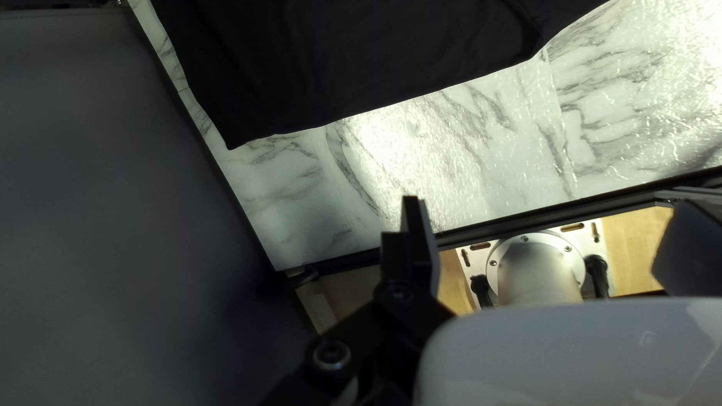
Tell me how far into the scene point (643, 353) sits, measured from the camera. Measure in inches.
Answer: 2.6
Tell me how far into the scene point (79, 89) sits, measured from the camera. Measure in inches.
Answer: 19.6
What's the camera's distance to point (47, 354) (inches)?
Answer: 15.6
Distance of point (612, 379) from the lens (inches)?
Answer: 2.5
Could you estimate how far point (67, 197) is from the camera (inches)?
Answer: 17.8
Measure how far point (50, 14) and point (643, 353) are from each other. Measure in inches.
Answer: 25.1
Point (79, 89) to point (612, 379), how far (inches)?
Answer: 23.3
